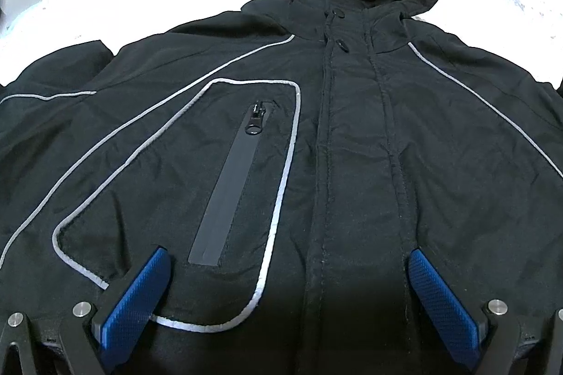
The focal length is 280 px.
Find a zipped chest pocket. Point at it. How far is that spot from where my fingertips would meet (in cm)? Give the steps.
Where the fingertips would meet: pixel (293, 244), depth ≈ 12.9 cm
Zipped chest pocket: pixel (241, 172), depth ≈ 14.8 cm
Ahead = object depth - fingertip depth = 14.8 - 12.9 = 1.9 cm
Right of the fingertips ≈ -2.7 cm
Down from the fingertips ≈ -3.3 cm
Straight-line distance = √(ahead² + right² + down²) = √(1.9² + (-2.7)² + (-3.3)²) = 4.7 cm
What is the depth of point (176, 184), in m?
0.142
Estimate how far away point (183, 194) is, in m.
0.138
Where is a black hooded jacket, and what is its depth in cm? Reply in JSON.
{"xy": [337, 145], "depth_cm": 15.7}
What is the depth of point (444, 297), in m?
0.072
